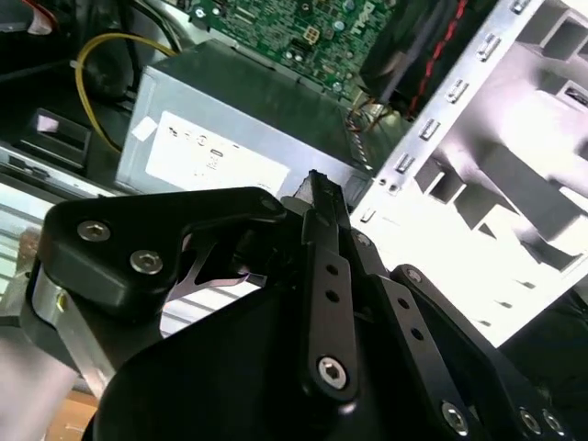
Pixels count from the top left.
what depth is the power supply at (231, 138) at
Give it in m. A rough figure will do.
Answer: 0.21
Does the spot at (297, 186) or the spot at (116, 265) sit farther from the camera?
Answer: spot at (297, 186)
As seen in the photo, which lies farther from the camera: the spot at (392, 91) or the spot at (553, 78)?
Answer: spot at (553, 78)
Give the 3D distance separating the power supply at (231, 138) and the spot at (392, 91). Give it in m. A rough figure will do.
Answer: 0.09
